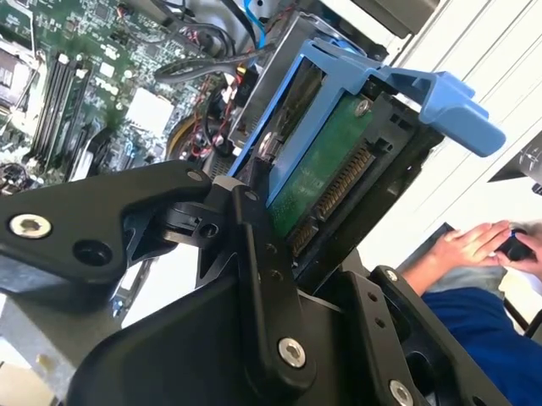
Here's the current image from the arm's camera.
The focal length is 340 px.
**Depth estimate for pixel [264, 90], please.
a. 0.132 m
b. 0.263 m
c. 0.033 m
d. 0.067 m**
b

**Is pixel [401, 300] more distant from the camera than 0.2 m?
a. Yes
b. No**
b

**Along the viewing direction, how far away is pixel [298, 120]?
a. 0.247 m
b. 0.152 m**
b

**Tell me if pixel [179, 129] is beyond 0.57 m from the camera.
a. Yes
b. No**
b

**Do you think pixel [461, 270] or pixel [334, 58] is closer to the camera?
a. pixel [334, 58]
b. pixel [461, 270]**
a

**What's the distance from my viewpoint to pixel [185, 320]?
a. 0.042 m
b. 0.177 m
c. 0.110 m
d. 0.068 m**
d

